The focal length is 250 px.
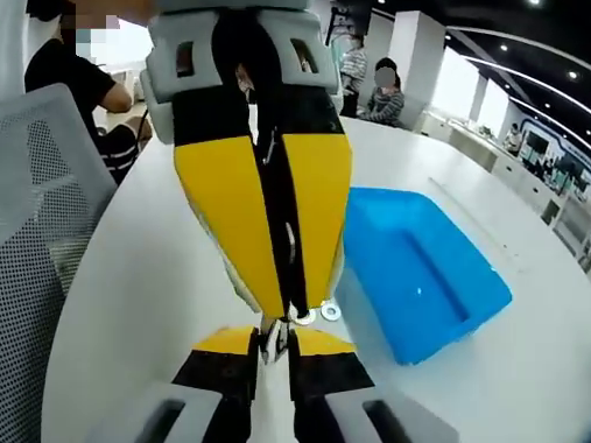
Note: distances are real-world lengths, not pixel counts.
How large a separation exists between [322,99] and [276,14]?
59 millimetres

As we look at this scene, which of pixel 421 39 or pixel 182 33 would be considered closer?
pixel 182 33

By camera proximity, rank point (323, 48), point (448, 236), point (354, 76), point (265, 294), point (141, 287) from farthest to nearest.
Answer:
point (354, 76), point (448, 236), point (141, 287), point (323, 48), point (265, 294)

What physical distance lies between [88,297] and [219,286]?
0.110m

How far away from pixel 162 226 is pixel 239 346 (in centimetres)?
17.4

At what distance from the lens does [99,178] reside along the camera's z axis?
22.5 cm

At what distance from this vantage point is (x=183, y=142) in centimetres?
5.8

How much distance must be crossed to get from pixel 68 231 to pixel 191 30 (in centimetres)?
25.2

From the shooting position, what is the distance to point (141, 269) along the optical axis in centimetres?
16.9

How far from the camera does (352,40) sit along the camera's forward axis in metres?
1.542

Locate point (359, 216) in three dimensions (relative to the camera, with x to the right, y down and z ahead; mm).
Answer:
(55, -4, 207)

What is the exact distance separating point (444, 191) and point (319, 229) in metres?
0.495

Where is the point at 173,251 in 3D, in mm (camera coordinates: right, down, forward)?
(-105, 26, 194)

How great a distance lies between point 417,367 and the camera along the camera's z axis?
5.79 inches

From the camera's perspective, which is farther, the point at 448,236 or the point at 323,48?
the point at 448,236

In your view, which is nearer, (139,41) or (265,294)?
(265,294)

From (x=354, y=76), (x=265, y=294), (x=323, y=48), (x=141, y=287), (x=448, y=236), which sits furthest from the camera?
(x=354, y=76)

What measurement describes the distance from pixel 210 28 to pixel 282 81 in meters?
0.044

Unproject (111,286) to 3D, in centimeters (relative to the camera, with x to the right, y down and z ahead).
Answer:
(-14.2, 5.2, 14.7)

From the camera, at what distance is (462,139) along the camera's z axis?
250.9 cm

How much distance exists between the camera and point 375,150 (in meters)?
0.553

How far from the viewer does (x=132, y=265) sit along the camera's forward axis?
0.169 metres

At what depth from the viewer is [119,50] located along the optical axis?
2.661m
